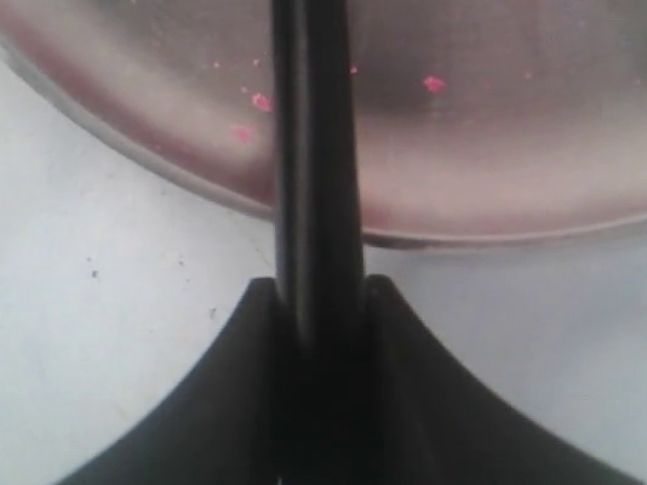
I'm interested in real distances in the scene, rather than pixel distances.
I want to know how far pixel (487, 157) is from pixel (11, 366).
About 12.1 centimeters, straight-line.

Is pixel (419, 444) located more distant from the camera compared to pixel (11, 366)? (Y/N)
N

What's the z-distance of pixel (418, 452) from the camera?
That's 7.3 centimeters.

Does the camera see pixel (86, 371) at a greater distance than pixel (487, 157)? (Y/N)
Y

how far away is pixel (530, 64) from the camera in this shot
That's 11.8 centimeters.

How far is pixel (86, 371) from pixel (282, 129)?
Estimated: 8.0 centimeters.

what depth is pixel (282, 129) at
It's 10.9 centimeters away.

